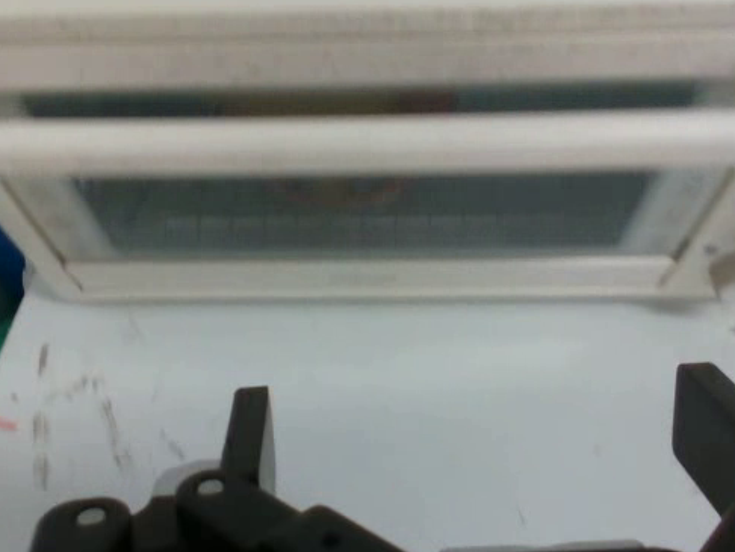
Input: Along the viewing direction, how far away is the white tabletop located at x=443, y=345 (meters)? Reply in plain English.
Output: Along the camera's viewing axis, the white tabletop located at x=443, y=345 is 0.663 meters out.
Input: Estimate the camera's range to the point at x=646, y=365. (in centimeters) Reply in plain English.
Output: The point at x=646, y=365 is at a depth of 65.3 centimeters.
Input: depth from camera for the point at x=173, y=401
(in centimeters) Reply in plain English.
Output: Looking through the camera, the point at x=173, y=401 is about 64.8 centimeters away.
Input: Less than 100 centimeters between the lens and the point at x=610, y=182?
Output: yes
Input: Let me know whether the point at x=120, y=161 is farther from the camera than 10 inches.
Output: yes
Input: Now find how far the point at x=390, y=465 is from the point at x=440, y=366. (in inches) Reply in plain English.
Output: The estimated distance from the point at x=390, y=465 to the point at x=440, y=366 is 3.2 inches.
